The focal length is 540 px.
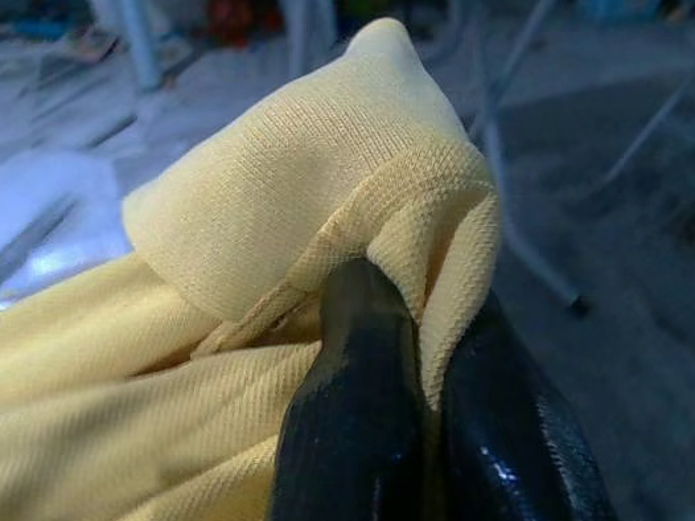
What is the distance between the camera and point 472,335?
0.065m

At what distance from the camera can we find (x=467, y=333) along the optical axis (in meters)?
0.065

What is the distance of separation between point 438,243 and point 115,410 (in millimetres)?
65

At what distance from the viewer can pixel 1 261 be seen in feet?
3.691

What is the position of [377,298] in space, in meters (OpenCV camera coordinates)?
(0.004, 0.005, 0.071)

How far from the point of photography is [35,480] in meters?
0.095

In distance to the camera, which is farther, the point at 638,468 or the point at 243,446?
the point at 638,468

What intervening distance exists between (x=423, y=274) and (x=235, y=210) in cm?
3.7

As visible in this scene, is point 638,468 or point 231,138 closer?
point 231,138

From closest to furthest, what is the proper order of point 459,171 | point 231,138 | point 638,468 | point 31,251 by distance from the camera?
1. point 459,171
2. point 231,138
3. point 638,468
4. point 31,251

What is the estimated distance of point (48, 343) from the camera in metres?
0.114

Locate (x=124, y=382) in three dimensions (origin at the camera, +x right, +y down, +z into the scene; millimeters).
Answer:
(-42, 23, 101)

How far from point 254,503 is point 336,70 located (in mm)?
77

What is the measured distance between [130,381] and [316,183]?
0.052 metres

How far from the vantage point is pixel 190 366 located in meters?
0.098

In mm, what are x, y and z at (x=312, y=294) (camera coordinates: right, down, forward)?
(-6, 6, 93)

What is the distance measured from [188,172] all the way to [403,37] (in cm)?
6.3

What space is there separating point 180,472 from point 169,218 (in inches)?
1.78

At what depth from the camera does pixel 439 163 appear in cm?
7.6

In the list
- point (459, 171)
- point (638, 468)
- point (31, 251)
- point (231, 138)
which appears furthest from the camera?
point (31, 251)

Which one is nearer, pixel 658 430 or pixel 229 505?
pixel 229 505

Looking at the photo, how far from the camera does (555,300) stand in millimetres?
1006

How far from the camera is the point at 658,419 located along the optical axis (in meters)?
0.848
